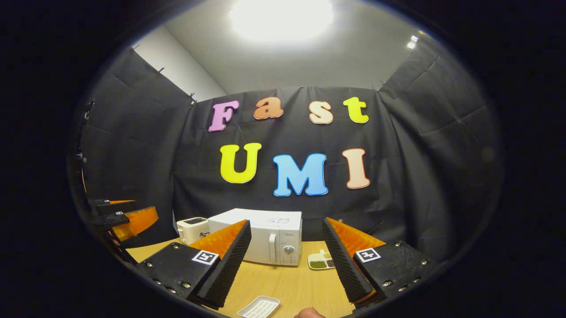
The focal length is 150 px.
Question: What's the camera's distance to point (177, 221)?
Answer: 870 millimeters.

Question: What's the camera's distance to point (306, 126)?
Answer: 978 millimeters.

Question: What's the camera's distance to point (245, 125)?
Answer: 1045 millimeters.

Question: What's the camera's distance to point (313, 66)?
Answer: 1803 millimeters.

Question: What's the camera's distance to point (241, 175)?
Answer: 934 millimeters.

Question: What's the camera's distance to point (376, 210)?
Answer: 755 millimeters.

